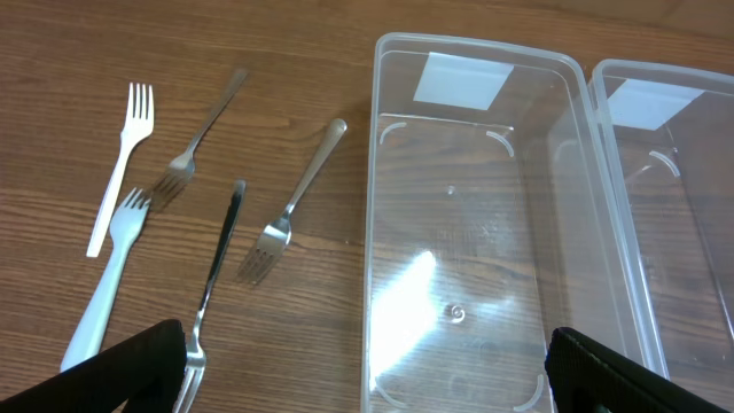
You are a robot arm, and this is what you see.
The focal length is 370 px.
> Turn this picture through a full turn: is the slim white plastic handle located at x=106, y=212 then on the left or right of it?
Left
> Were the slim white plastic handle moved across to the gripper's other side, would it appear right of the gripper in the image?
Yes
